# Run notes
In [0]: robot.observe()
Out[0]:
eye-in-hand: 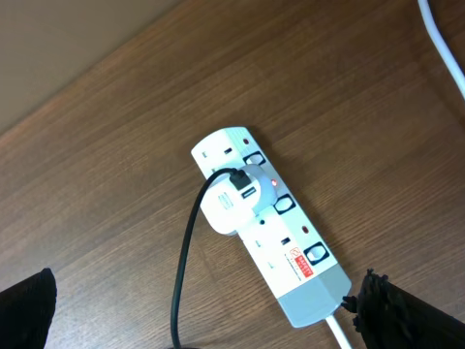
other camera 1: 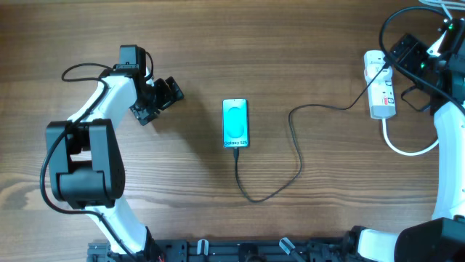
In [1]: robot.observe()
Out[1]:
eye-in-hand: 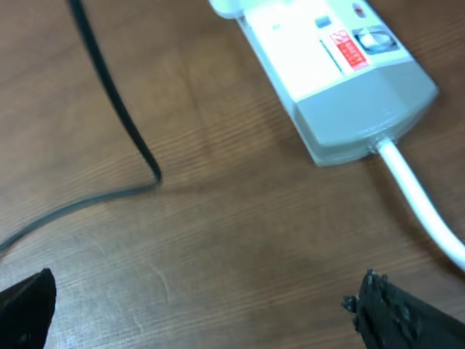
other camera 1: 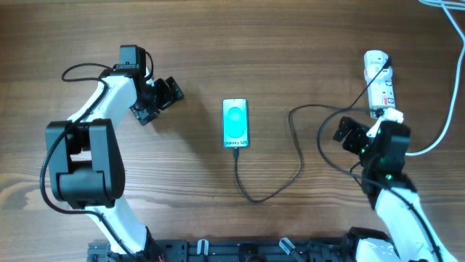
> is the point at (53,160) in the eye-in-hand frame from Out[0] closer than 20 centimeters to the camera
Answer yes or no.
no
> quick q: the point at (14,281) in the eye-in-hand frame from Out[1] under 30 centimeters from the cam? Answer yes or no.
yes
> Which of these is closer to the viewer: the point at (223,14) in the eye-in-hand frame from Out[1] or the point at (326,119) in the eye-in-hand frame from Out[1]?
the point at (326,119) in the eye-in-hand frame from Out[1]
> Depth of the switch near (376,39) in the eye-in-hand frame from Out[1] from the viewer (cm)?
17.0 centimeters
